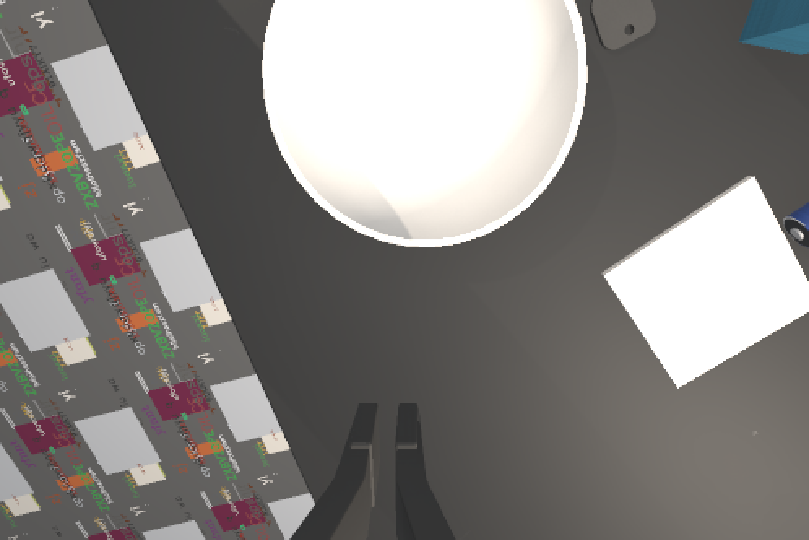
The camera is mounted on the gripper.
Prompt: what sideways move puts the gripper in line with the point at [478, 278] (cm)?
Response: Right 3.8 centimeters

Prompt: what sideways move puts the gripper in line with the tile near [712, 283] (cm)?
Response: Right 15.4 centimeters

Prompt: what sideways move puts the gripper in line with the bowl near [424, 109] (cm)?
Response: Right 1.1 centimeters

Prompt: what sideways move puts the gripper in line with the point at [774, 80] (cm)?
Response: Right 16.5 centimeters

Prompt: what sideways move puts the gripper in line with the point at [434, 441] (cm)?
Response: Right 1.7 centimeters

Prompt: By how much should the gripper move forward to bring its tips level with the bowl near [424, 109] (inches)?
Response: 4.2 inches

